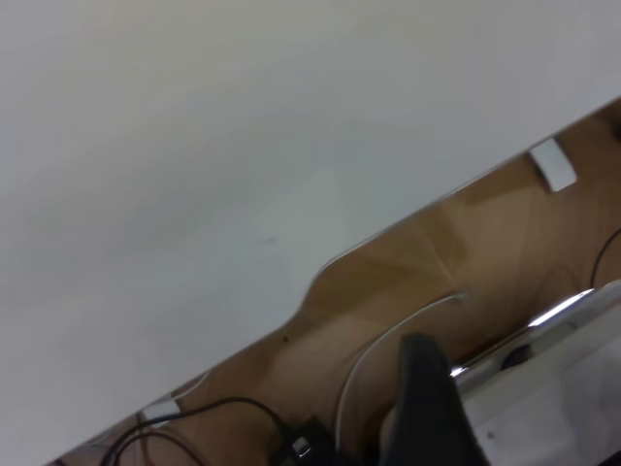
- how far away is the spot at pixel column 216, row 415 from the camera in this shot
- 117.7 cm
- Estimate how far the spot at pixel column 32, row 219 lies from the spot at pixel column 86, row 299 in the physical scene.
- 7.2 cm
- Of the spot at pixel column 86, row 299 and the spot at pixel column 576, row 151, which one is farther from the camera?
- The spot at pixel column 576, row 151
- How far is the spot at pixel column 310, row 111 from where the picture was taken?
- 46.5 cm
